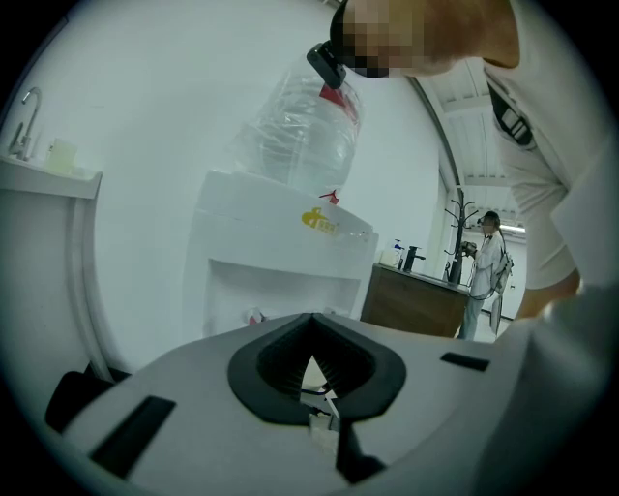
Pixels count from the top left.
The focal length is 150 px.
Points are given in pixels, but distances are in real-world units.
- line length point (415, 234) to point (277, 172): 1199 mm
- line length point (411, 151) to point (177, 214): 1421 mm
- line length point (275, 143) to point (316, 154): 74 mm
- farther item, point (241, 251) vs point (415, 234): point (415, 234)
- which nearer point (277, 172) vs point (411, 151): point (277, 172)
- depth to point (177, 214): 303 mm
